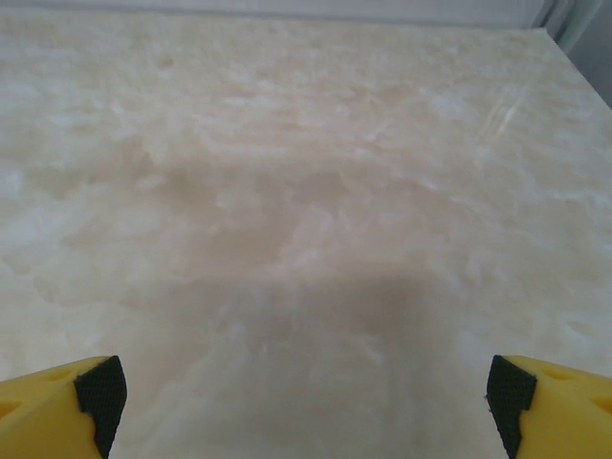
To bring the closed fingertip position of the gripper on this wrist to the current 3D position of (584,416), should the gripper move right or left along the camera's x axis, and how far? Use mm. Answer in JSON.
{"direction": "right", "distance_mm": 47}

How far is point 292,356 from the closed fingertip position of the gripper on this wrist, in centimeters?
8.5

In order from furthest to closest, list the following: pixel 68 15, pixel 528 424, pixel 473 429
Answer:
pixel 68 15, pixel 473 429, pixel 528 424

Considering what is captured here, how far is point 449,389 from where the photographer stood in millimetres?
172

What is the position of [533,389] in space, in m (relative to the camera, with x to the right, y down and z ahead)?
(0.047, 0.032, 0.077)

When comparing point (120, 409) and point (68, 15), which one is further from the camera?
point (68, 15)

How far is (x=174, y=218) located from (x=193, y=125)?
3.23 inches

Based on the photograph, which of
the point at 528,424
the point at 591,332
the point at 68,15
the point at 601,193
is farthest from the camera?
the point at 68,15

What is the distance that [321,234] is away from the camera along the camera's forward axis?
8.54 inches

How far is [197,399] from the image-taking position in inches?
6.36

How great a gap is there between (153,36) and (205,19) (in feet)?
0.174

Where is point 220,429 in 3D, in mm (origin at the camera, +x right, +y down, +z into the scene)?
(-36, 82, 156)

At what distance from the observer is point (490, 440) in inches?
6.32

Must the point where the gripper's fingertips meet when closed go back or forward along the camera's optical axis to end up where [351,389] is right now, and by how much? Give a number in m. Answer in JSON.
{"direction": "forward", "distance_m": 0.075}

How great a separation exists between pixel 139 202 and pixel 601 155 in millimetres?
326

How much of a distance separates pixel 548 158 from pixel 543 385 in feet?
0.822

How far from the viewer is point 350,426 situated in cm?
16.0

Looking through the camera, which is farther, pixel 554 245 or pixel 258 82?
pixel 258 82

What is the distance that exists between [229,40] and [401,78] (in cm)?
15.4

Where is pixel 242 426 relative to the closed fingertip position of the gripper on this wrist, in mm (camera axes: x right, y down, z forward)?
(-27, 45, 64)

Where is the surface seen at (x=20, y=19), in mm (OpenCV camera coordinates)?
(-249, -187, 325)

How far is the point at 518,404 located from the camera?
0.082m

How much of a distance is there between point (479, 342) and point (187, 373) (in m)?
0.141

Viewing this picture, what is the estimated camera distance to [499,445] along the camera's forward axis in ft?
0.524

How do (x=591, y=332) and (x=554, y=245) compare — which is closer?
(x=591, y=332)

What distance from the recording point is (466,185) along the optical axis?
0.815 feet

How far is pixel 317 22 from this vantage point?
36.2 cm
